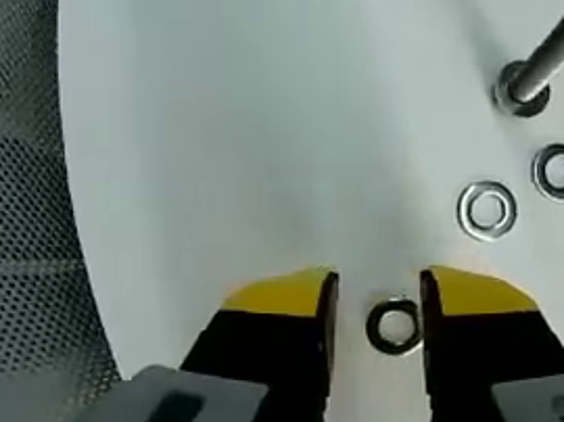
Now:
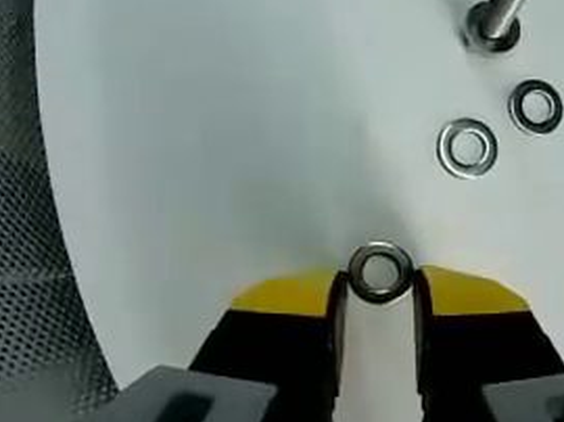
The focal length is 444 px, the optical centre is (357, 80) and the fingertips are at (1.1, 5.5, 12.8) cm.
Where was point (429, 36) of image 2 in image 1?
[458, 92]
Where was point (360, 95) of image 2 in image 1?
[384, 144]
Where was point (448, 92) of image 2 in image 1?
[473, 151]
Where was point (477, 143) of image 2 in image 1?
[496, 206]
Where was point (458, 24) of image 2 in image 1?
[489, 82]
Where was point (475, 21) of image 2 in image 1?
[506, 82]
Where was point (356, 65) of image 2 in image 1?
[383, 118]
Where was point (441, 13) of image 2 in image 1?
[472, 69]
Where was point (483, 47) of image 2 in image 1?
[511, 108]
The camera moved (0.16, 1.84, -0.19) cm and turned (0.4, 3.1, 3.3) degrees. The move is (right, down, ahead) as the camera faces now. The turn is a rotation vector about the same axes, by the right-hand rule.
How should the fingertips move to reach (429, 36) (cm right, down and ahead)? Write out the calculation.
Match in image 1: (458, 92)
Lens distortion: small
With the camera's turn undone = (458, 92) rotated by (-0.4, -3.1, -3.3) degrees = (434, 90)
Shift in y = 90 - 36 = 54 px
Pixels from centre = 90 - 80 = 10 px
Depth = (focal length × move down - pixels from centre × move ahead) / shift = (444 × 1.84 - 10 × (-0.19)) / 54 = (816.96 - (-1.9)) / 54 = 818.86 / 54 = 15.2 cm
Right of the camera = (x - centre x) × depth / focal length = (429 - 357) × 15.2 / 444 = 2.5 cm
Down from the camera = (y - centre y) × depth / focal length = (36 - 80) × 15.2 / 444 = -1.5 cm
Offset = (right, down, depth) - fingertips = (2.5, -1.5, 15.2) - (1.1, 5.5, 12.8) = (1.4, -7.0, 2.4) cm
Between the fingers? no
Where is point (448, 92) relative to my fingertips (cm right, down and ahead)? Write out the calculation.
Match in image 1: (473, 151)
Lens distortion: small
With the camera's turn undone = (473, 151) rotated by (-0.4, -3.1, -3.3) degrees = (452, 147)
Shift in y = 147 - 92 = 55 px
Pixels from centre = 147 - 80 = 67 px
Depth = (focal length × move down - pixels from centre × move ahead) / shift = (444 × 1.84 - 67 × (-0.19)) / 55 = (816.96 - (-12.73)) / 55 = 829.69 / 55 = 15.1 cm
Right of the camera = (x - centre x) × depth / focal length = (448 - 357) × 15.1 / 444 = 3.1 cm
Down from the camera = (y - centre y) × depth / focal length = (92 - 80) × 15.1 / 444 = 0.4 cm
Offset = (right, down, depth) - fingertips = (3.1, 0.4, 15.1) - (1.1, 5.5, 12.8) = (2.0, -5.1, 2.3) cm
Between the fingers? no
